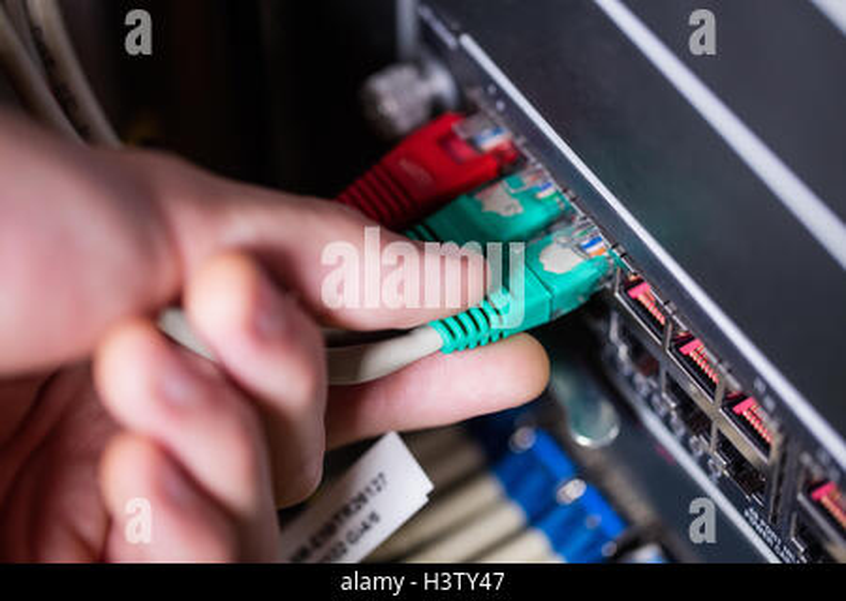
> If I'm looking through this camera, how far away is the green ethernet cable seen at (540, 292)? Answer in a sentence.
The camera is 11.6 inches from the green ethernet cable seen at (540, 292).
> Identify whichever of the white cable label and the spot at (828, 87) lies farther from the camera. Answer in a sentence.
The white cable label is more distant.
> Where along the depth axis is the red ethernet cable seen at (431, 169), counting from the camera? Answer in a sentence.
The red ethernet cable seen at (431, 169) sits about 12.7 inches away.
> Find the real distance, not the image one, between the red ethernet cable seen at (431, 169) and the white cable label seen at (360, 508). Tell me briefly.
approx 2.6 inches
